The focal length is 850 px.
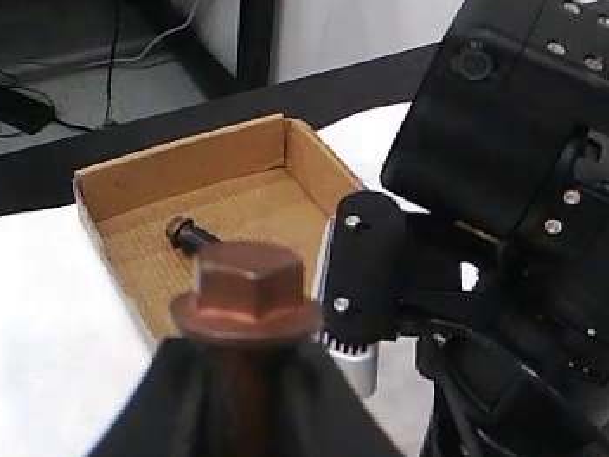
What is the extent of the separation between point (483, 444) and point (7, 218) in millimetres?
351

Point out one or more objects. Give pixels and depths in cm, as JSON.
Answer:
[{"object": "upright bolt", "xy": [241, 296], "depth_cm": 10.4}, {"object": "cardboard box", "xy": [125, 184], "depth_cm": 54.0}]

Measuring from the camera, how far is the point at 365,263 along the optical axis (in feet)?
0.972

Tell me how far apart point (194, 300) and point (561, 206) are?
182 mm

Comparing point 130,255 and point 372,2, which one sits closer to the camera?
point 130,255

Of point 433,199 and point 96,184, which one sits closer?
point 433,199

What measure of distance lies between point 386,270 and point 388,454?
0.682 ft

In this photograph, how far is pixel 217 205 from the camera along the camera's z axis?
56.2 cm

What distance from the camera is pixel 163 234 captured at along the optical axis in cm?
53.7

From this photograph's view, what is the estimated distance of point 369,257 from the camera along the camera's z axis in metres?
0.297

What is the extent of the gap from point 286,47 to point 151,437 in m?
1.512

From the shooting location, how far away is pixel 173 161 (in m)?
0.552

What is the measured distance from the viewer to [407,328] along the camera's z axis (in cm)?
31.0

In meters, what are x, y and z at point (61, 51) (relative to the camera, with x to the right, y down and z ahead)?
(-0.563, -0.411, 1.920)

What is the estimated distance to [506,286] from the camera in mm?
296

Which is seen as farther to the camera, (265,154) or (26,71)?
(26,71)

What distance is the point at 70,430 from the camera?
0.428 metres

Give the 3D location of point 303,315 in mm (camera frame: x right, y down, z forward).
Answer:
(0, 11, 107)
